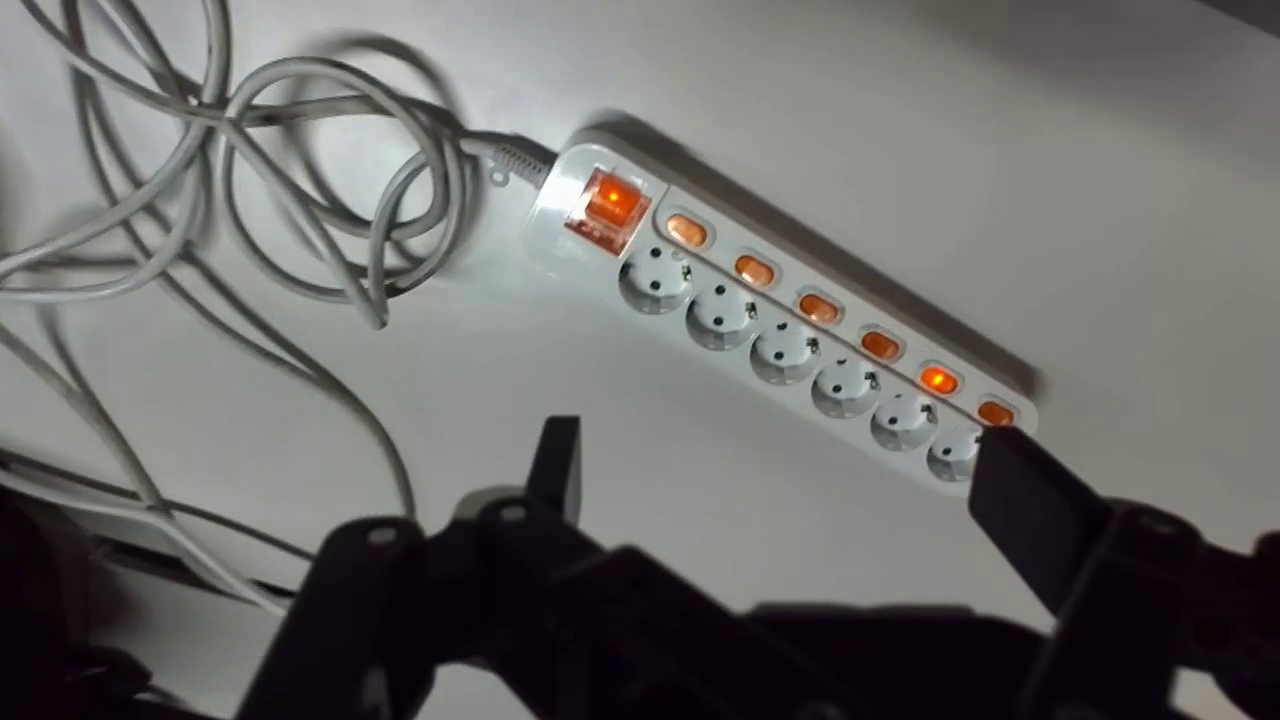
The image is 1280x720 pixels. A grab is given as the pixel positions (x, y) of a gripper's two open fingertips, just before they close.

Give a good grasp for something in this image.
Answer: [[358, 320], [377, 185]]

